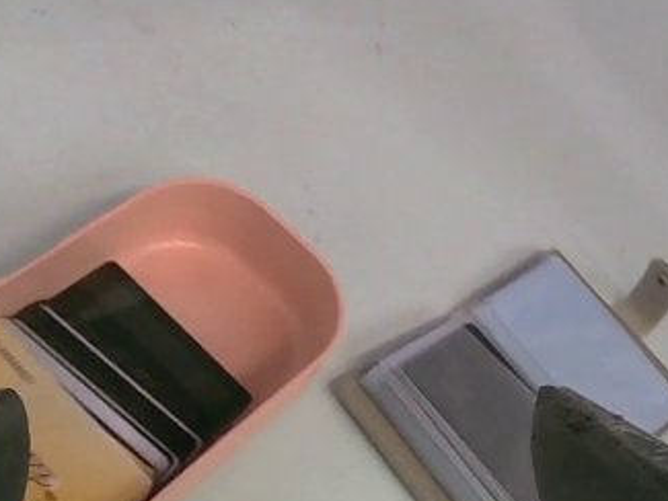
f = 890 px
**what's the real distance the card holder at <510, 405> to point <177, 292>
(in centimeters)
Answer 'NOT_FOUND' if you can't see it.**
roughly 15.3cm

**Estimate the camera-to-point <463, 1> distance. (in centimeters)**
It's 58.9cm away.

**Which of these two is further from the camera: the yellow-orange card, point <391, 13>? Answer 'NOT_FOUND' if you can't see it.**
point <391, 13>

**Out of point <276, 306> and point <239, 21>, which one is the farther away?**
That would be point <239, 21>.

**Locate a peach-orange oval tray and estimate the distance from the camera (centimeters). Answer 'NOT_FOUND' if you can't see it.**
<286, 270>, 37.8cm

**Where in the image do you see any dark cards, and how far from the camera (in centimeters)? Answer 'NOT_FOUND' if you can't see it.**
<153, 345>, 35.3cm

